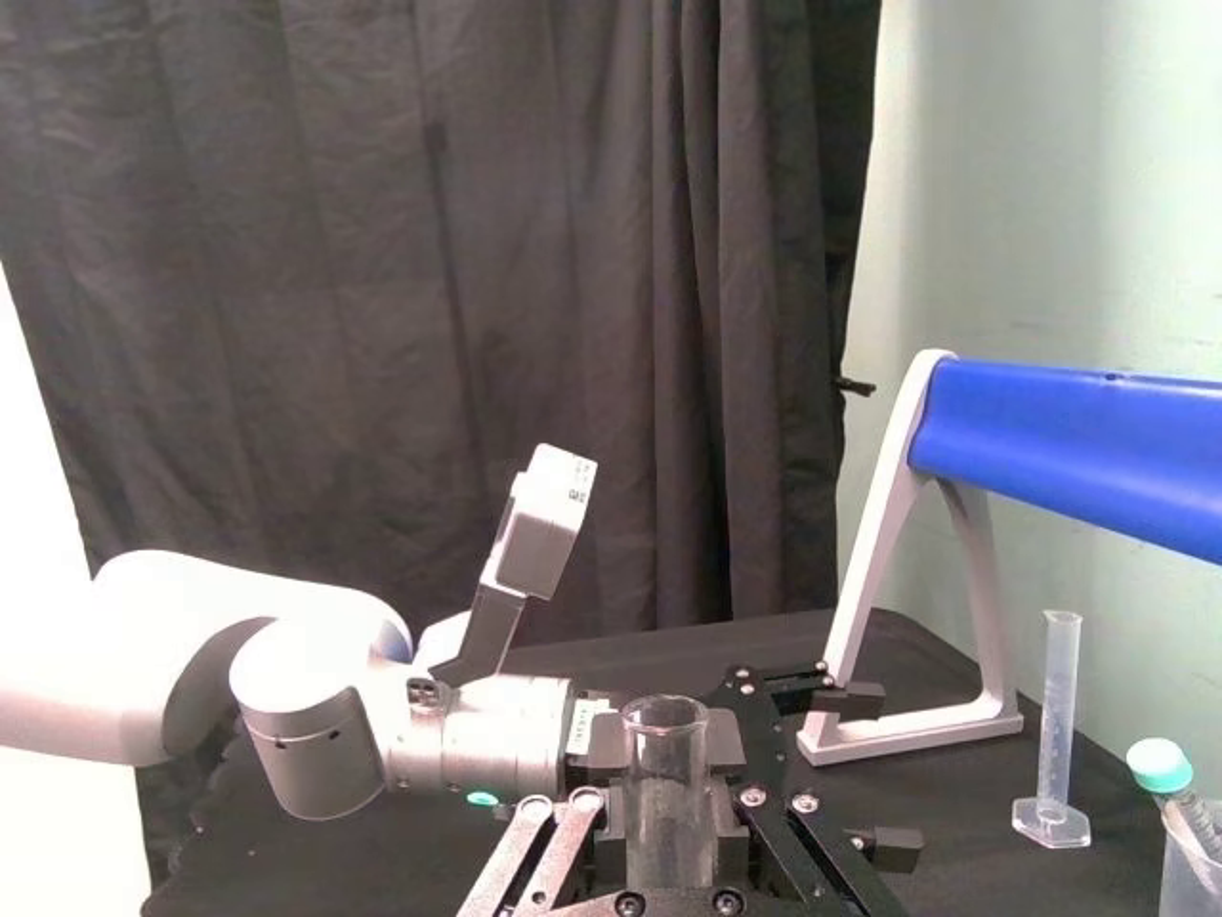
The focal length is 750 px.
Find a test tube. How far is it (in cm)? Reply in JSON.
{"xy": [1041, 816], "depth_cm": 43.8}
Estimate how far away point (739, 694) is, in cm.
35.5
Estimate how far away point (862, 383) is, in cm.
120.5
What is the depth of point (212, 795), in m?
0.507
